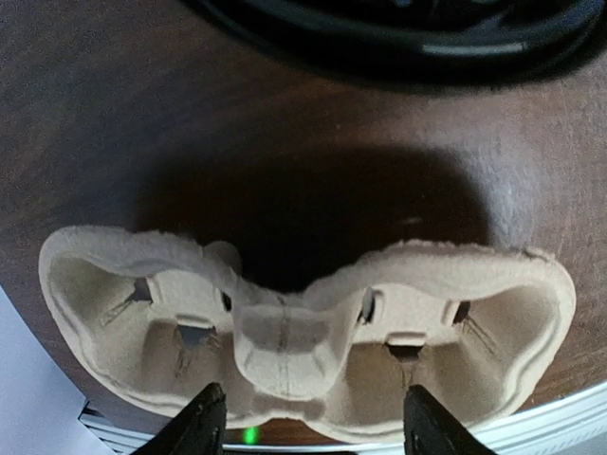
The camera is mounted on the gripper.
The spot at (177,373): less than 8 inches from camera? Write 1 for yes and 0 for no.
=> 1
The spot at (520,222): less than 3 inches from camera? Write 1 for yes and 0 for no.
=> 0
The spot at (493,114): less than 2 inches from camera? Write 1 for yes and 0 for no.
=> 0
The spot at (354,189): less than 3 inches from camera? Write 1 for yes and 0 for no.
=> 0
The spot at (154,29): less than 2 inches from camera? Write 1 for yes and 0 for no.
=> 0
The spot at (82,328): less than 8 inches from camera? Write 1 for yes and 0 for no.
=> 1
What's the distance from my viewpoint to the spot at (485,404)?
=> Around 4.7 inches
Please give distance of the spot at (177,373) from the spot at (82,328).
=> Around 2.0 inches
